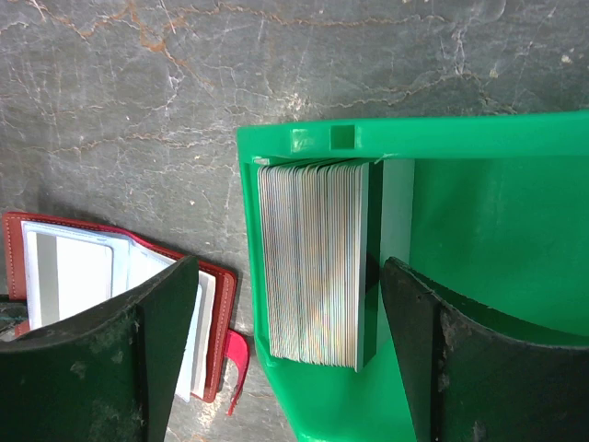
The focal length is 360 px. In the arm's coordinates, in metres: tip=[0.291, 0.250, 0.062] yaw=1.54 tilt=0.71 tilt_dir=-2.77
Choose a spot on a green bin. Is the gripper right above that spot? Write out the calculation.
Green bin: at (485, 193)
Going straight down, the gripper lands at: (287, 264)
Offset right in the image ~ 0.079 m
Offset up in the image ~ 0.024 m
Image right, in the arm's axes = (cos(yaw), sin(yaw)) = (cos(1.54), sin(1.54)) = (0.031, 1.000)
Image up, in the arm's axes = (-sin(yaw), cos(yaw)) = (-1.000, 0.031)
Move = offset right * image right + offset up * image up = 0.079 * (0.031, 1.000) + 0.024 * (-1.000, 0.031) = (-0.022, 0.080) m
New position = tip + move = (0.291, 0.250) + (-0.022, 0.080) = (0.269, 0.330) m
Length of the move = sqrt((-0.022)**2 + 0.080**2) = 0.083 m
Lined up (within 0.02 m)? 0.083 >= 0.02, so no
